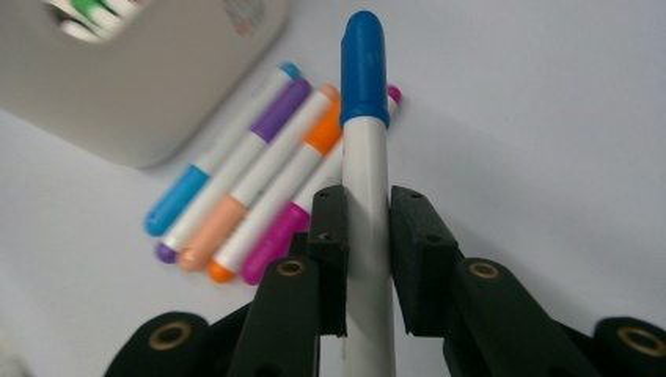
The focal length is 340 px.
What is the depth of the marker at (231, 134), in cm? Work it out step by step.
True size ≈ 13.4 cm
Edges: (147, 232), (292, 64)
Size in the image = √((292 − 147)² + (232 − 64)²) = 222 px
Distance from the camera = focal length × true size ÷ size in the image = 340 × 13.4 ÷ 222 = 20.5 cm
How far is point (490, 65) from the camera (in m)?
0.204
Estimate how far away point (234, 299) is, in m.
0.185
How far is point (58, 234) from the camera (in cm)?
22.5
